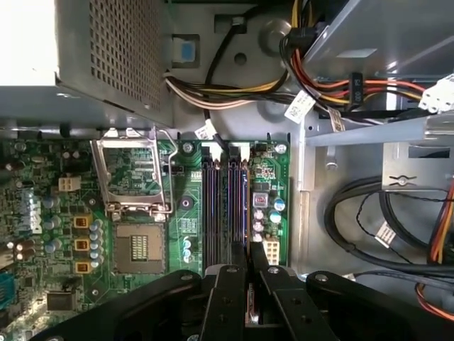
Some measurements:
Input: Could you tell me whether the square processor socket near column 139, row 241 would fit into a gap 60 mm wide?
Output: Yes
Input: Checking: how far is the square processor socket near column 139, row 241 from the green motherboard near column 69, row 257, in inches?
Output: About 2.3 in.
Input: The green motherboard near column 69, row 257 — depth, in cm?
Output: Close to 22.6 cm.
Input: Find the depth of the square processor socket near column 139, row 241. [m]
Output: The square processor socket near column 139, row 241 sits about 0.224 m away.
